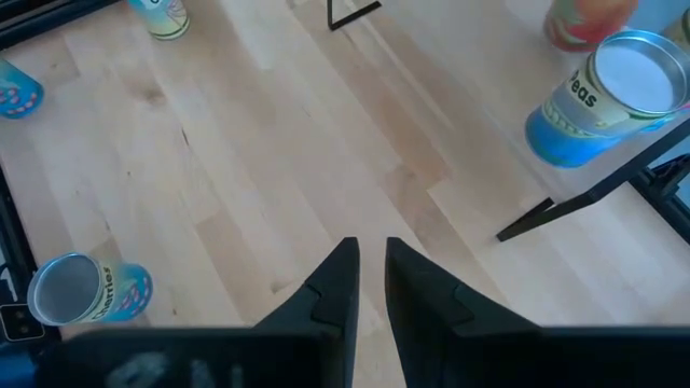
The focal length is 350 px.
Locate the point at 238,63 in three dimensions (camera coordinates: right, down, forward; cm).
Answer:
(-16.1, -19.8, 53.1)

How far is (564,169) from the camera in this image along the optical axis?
0.314m

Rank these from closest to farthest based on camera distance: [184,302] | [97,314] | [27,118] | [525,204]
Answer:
[97,314]
[184,302]
[525,204]
[27,118]

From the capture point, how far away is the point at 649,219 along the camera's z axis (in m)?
0.455

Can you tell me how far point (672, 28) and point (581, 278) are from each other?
0.954ft

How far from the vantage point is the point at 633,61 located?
0.803 feet

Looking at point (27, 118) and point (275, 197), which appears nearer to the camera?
point (275, 197)

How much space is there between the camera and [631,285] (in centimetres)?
43.0

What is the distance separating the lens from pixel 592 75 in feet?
0.792

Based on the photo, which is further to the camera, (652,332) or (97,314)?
(97,314)

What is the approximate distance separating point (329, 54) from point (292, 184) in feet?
0.716

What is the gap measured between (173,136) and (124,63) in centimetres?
15.8

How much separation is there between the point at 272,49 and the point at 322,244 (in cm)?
31.5

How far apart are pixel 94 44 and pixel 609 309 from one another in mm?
820

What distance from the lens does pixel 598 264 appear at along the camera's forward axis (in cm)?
43.8

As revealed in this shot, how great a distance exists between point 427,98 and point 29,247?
0.573 metres

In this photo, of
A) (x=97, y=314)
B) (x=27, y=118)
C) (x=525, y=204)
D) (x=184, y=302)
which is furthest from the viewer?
(x=27, y=118)

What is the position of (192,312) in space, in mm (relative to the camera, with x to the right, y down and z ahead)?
(-183, 145, 418)

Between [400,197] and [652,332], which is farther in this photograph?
[400,197]

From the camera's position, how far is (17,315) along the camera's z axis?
1.247 ft

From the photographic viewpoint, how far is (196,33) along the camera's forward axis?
54.9 centimetres

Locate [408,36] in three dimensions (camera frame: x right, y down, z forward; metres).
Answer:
(0.101, -0.246, 0.547)

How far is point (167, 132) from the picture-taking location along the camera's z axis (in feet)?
1.621
